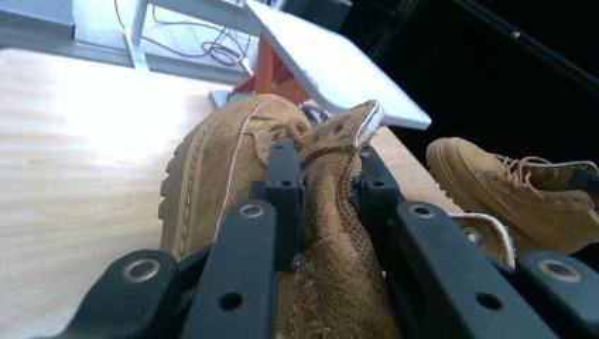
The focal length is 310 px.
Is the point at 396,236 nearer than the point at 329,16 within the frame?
Yes

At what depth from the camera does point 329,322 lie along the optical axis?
74mm

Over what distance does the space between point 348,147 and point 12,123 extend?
0.388 meters

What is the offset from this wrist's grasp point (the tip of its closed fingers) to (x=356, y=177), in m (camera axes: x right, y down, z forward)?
(0.008, 0.000, -0.018)

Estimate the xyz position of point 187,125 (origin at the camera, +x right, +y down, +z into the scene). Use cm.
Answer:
(-16.6, -6.6, 45.2)

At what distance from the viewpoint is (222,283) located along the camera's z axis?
0.182 feet

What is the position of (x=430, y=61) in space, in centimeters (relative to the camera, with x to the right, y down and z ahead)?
(64.6, -53.4, 150.6)

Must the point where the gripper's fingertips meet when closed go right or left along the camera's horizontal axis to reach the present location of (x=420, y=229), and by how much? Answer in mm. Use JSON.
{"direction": "right", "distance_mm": 18}

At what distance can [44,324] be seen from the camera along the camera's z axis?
0.729ft

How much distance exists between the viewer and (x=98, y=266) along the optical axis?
0.265m

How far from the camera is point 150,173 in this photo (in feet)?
1.180

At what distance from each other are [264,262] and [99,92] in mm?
454

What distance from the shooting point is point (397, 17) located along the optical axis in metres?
1.495

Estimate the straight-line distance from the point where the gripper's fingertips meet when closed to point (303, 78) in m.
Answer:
0.259

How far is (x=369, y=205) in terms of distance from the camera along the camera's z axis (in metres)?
0.086

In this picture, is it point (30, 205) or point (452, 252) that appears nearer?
point (452, 252)

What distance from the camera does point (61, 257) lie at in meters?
0.256

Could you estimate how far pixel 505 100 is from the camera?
1255 mm

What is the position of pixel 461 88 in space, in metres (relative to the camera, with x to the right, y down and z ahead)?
(0.742, -0.372, 1.396)

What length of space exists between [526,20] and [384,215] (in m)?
1.547

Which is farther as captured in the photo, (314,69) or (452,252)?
(314,69)

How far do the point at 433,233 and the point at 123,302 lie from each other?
0.062m

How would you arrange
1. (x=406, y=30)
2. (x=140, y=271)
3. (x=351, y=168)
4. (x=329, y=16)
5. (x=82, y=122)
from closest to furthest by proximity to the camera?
(x=140, y=271) → (x=351, y=168) → (x=82, y=122) → (x=406, y=30) → (x=329, y=16)

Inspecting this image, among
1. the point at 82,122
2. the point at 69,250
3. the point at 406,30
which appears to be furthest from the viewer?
the point at 406,30

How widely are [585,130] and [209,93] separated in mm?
1265

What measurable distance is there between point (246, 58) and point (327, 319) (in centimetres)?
230.1

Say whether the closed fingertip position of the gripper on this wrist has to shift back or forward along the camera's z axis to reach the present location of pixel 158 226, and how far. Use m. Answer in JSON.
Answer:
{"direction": "forward", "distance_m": 0.207}
